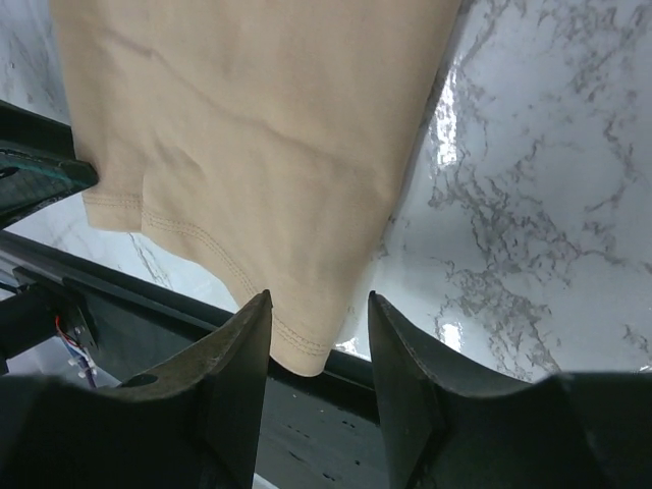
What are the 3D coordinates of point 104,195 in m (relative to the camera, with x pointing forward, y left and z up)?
(0.232, 0.129, 0.030)

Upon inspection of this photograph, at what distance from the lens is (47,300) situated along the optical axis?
1.465 ft

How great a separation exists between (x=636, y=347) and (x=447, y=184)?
0.073 meters

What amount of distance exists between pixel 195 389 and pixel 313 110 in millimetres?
111

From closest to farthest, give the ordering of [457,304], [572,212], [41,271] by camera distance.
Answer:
[572,212] < [457,304] < [41,271]

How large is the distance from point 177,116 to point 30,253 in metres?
0.413

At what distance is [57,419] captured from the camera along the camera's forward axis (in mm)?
36

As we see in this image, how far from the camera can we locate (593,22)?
0.304 ft

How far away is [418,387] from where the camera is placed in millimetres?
72

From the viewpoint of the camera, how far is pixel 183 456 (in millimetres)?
60

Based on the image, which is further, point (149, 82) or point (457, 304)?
point (149, 82)

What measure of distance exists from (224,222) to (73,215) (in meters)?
0.222

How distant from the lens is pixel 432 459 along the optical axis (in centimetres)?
6.4

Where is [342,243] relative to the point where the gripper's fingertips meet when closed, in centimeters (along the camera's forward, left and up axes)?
(0.5, -0.9, 2.1)

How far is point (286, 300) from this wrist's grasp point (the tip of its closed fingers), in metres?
0.033

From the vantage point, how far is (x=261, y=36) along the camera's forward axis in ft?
0.479

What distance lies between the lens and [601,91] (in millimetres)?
97

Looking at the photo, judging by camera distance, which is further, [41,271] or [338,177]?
[41,271]

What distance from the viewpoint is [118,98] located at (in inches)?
8.25

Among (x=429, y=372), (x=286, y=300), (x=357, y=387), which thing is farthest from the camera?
(x=357, y=387)

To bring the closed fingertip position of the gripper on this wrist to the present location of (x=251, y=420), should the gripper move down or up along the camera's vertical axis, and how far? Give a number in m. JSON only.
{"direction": "down", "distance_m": 0.026}

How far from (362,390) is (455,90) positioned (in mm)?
154

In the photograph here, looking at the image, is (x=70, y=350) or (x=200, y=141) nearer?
(x=200, y=141)

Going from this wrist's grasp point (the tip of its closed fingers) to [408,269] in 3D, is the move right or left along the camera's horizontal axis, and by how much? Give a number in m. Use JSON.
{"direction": "right", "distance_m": 0.034}

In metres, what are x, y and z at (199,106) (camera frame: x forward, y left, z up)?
(0.177, 0.056, 0.062)

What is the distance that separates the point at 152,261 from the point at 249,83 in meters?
0.176

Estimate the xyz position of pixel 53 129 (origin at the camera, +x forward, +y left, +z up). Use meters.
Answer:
(0.244, 0.167, 0.072)
